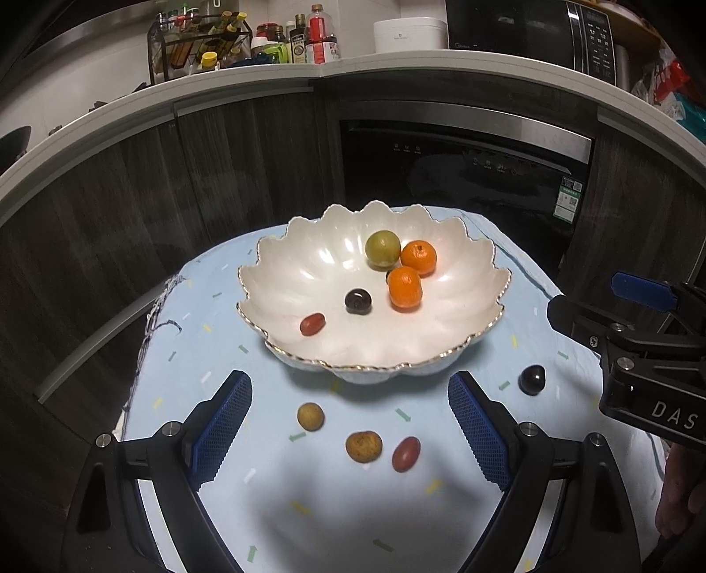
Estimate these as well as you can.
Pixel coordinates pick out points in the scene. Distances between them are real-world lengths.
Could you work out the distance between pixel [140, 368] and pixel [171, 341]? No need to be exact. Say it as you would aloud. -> Two inches.
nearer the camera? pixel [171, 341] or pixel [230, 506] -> Pixel [230, 506].
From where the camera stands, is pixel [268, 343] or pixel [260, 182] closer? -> Pixel [268, 343].
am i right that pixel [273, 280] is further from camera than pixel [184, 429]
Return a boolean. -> True
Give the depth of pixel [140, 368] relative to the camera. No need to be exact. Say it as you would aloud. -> Ten inches.
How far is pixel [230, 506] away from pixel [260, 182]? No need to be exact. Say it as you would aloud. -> Twenty-four inches.
